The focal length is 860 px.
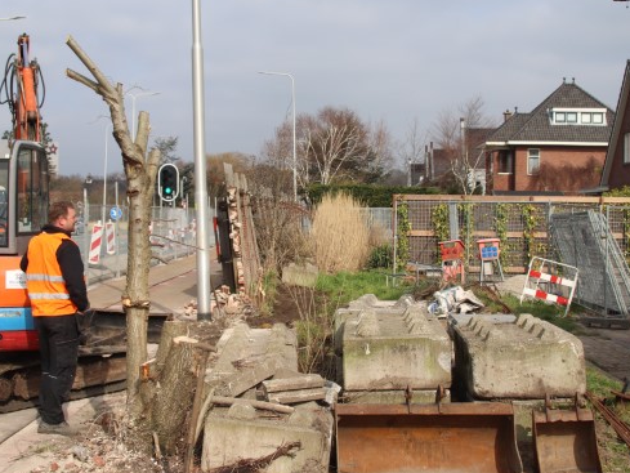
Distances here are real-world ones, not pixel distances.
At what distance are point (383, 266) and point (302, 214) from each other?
353cm

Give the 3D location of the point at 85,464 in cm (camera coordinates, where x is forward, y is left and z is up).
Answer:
(630, 167, -166)

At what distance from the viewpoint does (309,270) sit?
17.6 m

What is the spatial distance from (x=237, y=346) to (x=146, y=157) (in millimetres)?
1908

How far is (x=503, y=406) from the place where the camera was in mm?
5983

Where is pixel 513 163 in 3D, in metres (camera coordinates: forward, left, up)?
(50.76, -11.65, 4.32)

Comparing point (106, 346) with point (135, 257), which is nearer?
point (135, 257)

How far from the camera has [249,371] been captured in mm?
6649

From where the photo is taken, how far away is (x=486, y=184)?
193 feet

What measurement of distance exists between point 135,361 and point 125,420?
1.56ft

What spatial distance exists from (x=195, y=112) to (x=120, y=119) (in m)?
6.47

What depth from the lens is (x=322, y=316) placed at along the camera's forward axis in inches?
403

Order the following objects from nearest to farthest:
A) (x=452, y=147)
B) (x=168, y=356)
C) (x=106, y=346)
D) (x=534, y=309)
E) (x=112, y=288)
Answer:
(x=168, y=356), (x=106, y=346), (x=534, y=309), (x=112, y=288), (x=452, y=147)

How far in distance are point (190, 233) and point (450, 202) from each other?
15.6m

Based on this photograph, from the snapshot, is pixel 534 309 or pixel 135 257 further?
pixel 534 309

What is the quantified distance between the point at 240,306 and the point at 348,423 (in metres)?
8.36

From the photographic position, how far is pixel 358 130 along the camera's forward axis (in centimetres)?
5857

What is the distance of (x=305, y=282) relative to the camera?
1665 cm

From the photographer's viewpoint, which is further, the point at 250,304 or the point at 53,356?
the point at 250,304

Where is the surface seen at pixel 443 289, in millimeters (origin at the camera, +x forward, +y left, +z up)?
(12535, -1865, -764)

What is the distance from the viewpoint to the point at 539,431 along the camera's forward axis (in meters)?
6.06

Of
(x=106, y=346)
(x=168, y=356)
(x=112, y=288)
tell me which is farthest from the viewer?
(x=112, y=288)

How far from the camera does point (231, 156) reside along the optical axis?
50.5m
